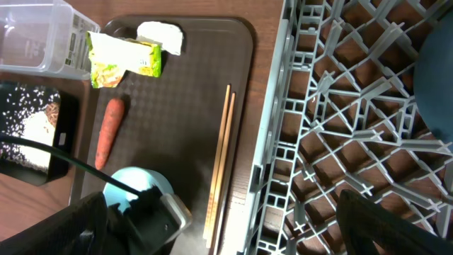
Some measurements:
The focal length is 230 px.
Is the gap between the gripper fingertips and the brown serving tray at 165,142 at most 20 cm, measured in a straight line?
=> No.
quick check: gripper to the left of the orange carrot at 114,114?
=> No.
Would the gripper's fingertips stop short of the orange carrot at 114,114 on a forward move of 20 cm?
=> Yes.
